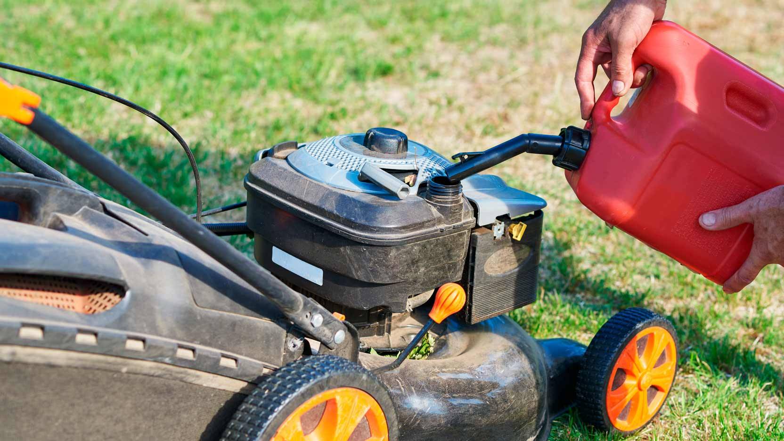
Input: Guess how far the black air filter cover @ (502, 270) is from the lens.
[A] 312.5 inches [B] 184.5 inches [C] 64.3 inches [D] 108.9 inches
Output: C
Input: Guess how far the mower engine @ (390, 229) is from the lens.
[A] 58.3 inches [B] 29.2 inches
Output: A
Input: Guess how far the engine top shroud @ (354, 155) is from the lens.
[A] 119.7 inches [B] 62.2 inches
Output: B
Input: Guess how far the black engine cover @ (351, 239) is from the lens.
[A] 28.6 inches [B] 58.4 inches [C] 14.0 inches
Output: B
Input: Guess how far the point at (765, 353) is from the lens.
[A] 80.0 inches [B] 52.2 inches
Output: A
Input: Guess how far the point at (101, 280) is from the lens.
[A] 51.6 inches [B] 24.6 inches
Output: A
